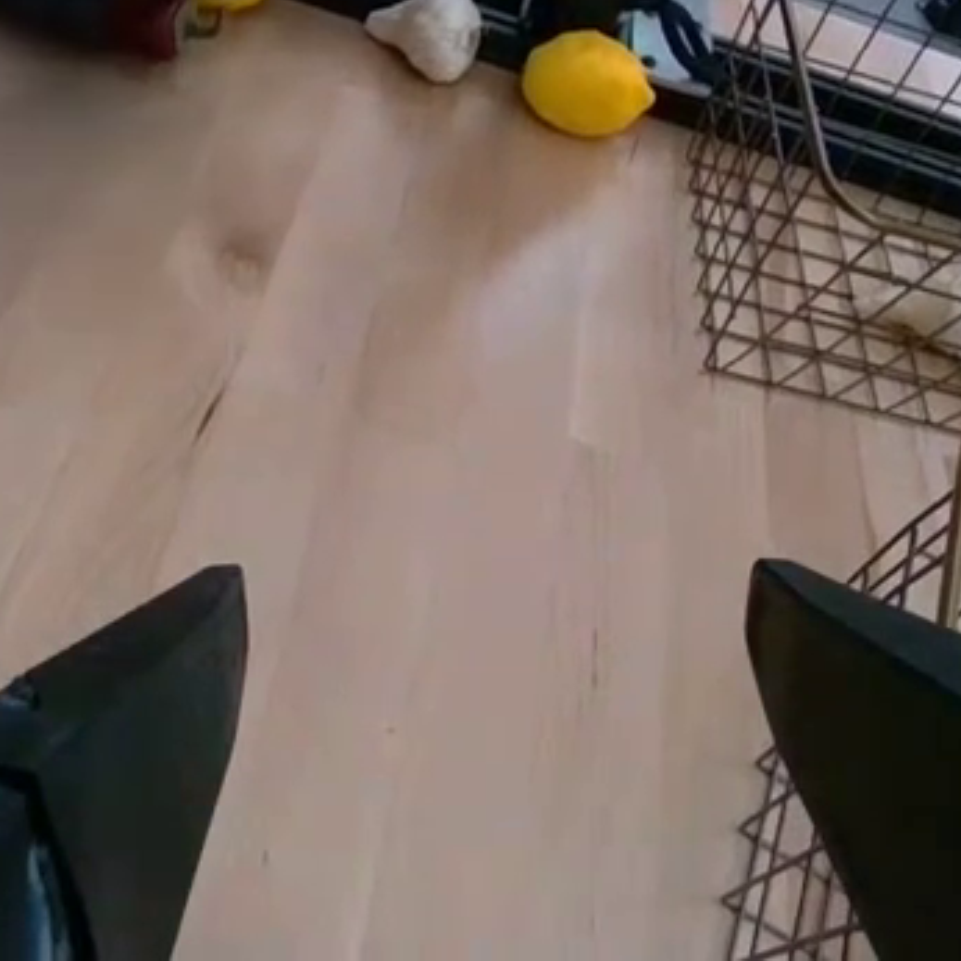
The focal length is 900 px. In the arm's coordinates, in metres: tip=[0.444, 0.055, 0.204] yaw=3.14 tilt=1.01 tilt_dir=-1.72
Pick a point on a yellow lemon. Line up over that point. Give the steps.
Yellow lemon: at (584, 81)
Where the gripper would land: (286, 909)
Offset right in the image ~ 0.120 m
Offset up in the image ~ 0.392 m
Image right, in the arm's axes = (cos(yaw), sin(yaw)) = (cos(3.14), sin(3.14)) = (-1.000, 0.002)
Image up, in the arm's axes = (-sin(yaw), cos(yaw)) = (-0.002, -1.000)
Move = offset right * image right + offset up * image up = 0.120 * (-1.000, 0.002) + 0.392 * (-0.002, -1.000) = (-0.121, -0.392) m
Goal = tip + move = (0.444, 0.055) + (-0.121, -0.392) = (0.323, -0.337) m
Distance to move = sqrt((-0.121)**2 + (-0.392)**2) = 0.410 m
Already lined up (within 0.02 m)? 0.410 >= 0.02, so no
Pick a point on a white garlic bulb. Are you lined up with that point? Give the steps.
White garlic bulb: at (431, 26)
Where the gripper would land: (286, 909)
Offset right in the image ~ 0.038 m
Offset up in the image ~ 0.420 m
Image right, in the arm's axes = (cos(yaw), sin(yaw)) = (cos(3.14), sin(3.14)) = (-1.000, 0.002)
Image up, in the arm's axes = (-sin(yaw), cos(yaw)) = (-0.002, -1.000)
Move = offset right * image right + offset up * image up = 0.038 * (-1.000, 0.002) + 0.420 * (-0.002, -1.000) = (-0.039, -0.420) m
Goal = tip + move = (0.444, 0.055) + (-0.039, -0.420) = (0.405, -0.365) m
Distance to move = sqrt((-0.039)**2 + (-0.420)**2) = 0.422 m
Lined up (within 0.02 m)? 0.422 >= 0.02, so no
